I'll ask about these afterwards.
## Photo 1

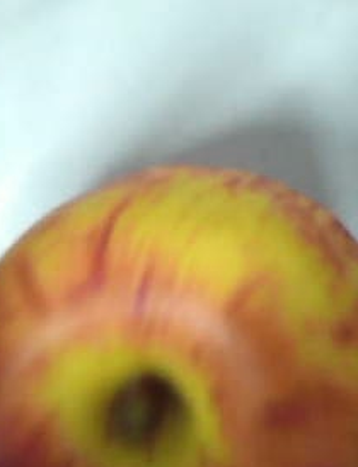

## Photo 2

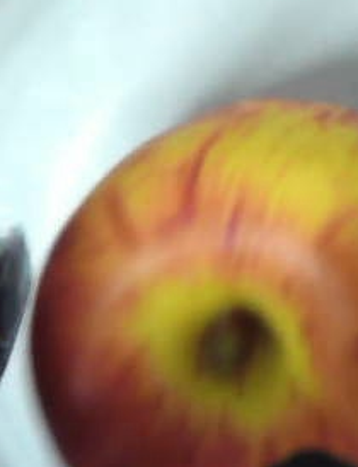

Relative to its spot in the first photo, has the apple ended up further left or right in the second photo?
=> Right.
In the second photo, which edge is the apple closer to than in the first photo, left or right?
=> Right.
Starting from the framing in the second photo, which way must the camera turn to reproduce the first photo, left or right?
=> Right.
